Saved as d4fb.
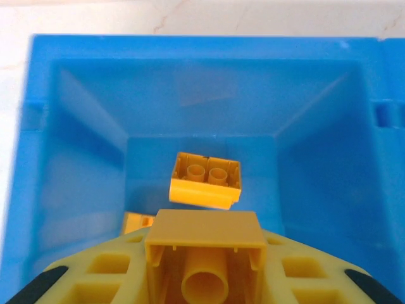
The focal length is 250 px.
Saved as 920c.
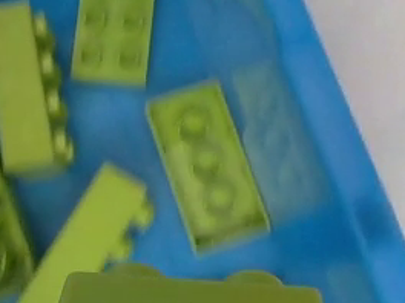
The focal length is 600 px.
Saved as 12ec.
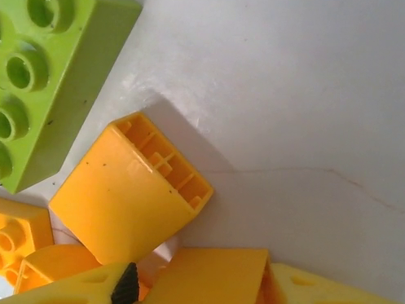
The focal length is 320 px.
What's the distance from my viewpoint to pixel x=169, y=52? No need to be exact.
about 0.08 m

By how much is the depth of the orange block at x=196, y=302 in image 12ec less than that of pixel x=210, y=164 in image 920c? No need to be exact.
0.17 m

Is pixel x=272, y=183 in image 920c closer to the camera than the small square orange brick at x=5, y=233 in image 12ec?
no

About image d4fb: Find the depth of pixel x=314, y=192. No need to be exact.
about 0.15 m

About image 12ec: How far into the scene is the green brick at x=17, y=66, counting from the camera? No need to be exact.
about 0.08 m

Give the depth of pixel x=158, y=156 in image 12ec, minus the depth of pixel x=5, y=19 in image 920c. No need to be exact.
-0.15 m

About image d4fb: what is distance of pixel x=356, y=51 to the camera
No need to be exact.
about 0.11 m

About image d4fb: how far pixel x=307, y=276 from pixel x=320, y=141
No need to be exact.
about 0.09 m

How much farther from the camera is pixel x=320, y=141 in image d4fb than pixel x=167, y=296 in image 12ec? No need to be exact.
0.06 m

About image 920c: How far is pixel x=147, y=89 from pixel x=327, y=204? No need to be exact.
about 0.12 m

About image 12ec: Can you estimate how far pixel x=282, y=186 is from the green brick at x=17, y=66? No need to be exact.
about 0.07 m

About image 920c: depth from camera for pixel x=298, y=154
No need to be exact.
about 0.17 m

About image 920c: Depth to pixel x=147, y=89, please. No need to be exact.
about 0.26 m

